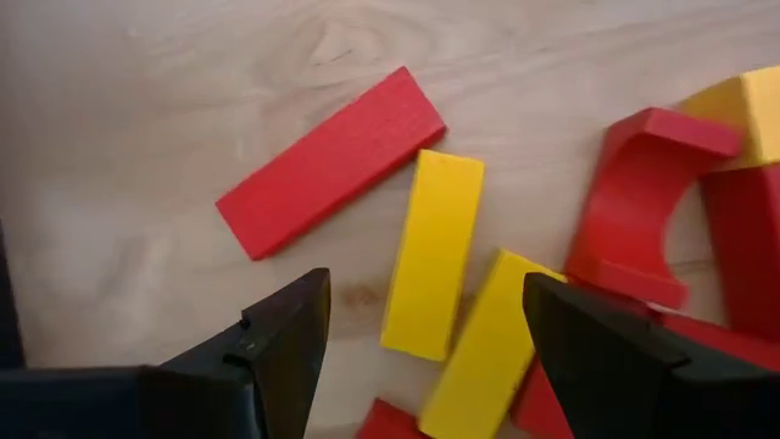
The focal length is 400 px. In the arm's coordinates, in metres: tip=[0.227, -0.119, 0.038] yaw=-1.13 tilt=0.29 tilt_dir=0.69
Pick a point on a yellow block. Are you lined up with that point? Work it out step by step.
Yellow block: pixel (434, 251)
Spot straight below the gripper: (428, 269)
Offset right in the picture ≈ 0.003 m
Offset up in the picture ≈ 0.006 m
Picture right, in the arm's axes = (cos(yaw), sin(yaw)) = (cos(-1.13), sin(-1.13)) = (0.427, -0.904)
Picture up, in the arm's axes = (-sin(yaw), cos(yaw)) = (0.904, 0.427)
Move = offset right × picture right + offset up × picture up = 0.003 × (0.427, -0.904) + 0.006 × (0.904, 0.427) = (0.007, 0.000) m
New position = tip + move = (0.227, -0.119) + (0.007, 0.000) = (0.234, -0.119) m
Distance to move = √(0.007² + 0.000²) = 0.007 m
Lined up (within 0.02 m)? 0.007 < 0.02, so yes
